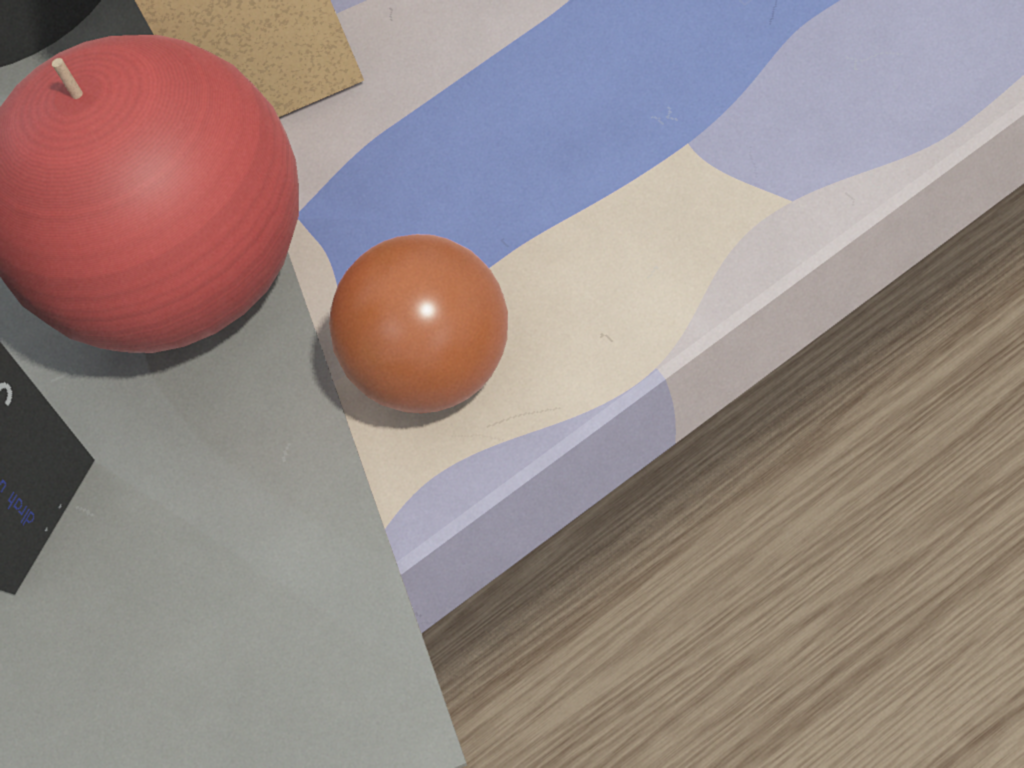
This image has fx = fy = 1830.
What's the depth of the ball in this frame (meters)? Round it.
0.39
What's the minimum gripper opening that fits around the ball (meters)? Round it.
0.04
